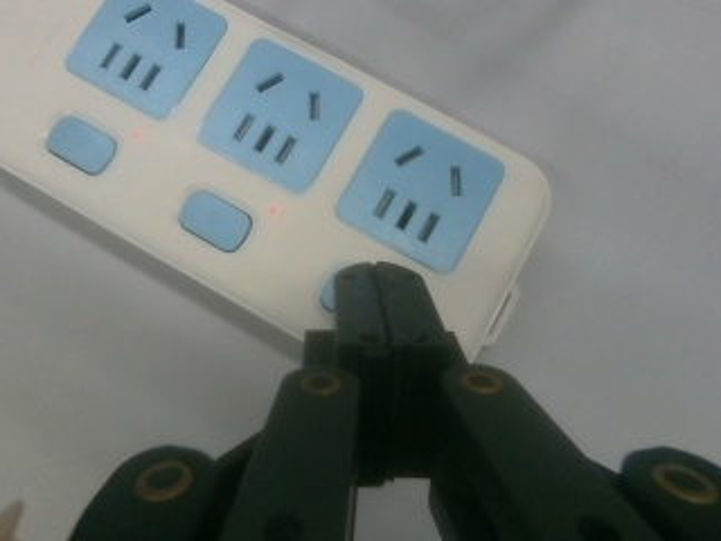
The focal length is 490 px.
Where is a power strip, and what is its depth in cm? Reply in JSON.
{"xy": [237, 152], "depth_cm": 12.9}
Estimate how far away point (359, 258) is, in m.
0.125
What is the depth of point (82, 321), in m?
0.152
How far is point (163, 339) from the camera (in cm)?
15.1
